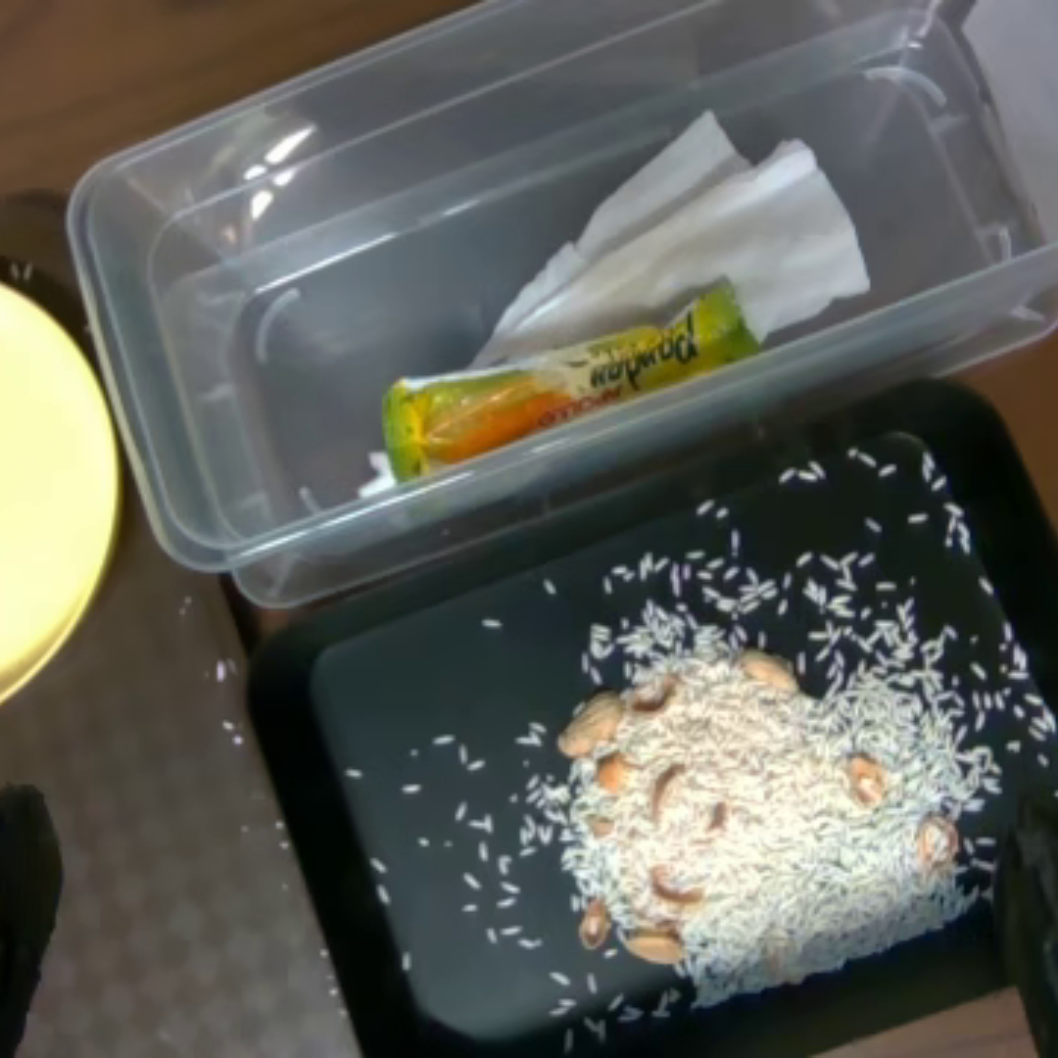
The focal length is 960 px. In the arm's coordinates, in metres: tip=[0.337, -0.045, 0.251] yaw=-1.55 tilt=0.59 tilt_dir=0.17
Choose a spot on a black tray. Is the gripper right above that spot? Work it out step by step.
Black tray: pixel (389, 674)
Where the gripper would land: (590, 731)
Gap right in the picture ≈ -0.075 m
Gap up in the picture ≈ 0.020 m
Picture right, in the arm's axes = (cos(yaw), sin(yaw)) = (cos(-1.55), sin(-1.55)) = (0.021, -1.000)
Picture up, in the arm's axes = (-sin(yaw), cos(yaw)) = (1.000, 0.021)
Move = gap right × picture right + gap up × picture up = -0.075 × (0.021, -1.000) + 0.020 × (1.000, 0.021) = (0.018, 0.075) m
Target = tip + move = (0.337, -0.045) + (0.018, 0.075) = (0.355, 0.030) m
Distance to move = √(0.018² + 0.075²) = 0.077 m
Lined up (within 0.02 m)? 0.077 ≥ 0.02, so no
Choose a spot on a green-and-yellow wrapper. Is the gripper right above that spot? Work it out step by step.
Green-and-yellow wrapper: pixel (459, 412)
Where the gripper would land: (590, 731)
Gap right in the picture ≈ -0.043 m
Gap up in the picture ≈ 0.109 m
Picture right, in the arm's axes = (cos(yaw), sin(yaw)) = (cos(-1.55), sin(-1.55)) = (0.021, -1.000)
Picture up, in the arm's axes = (-sin(yaw), cos(yaw)) = (1.000, 0.021)
Move = gap right × picture right + gap up × picture up = -0.043 × (0.021, -1.000) + 0.109 × (1.000, 0.021) = (0.108, 0.045) m
Target = tip + move = (0.337, -0.045) + (0.108, 0.045) = (0.445, 0.000) m
Distance to move = √(0.108² + 0.045²) = 0.117 m
Lined up (within 0.02 m)? 0.117 ≥ 0.02, so no
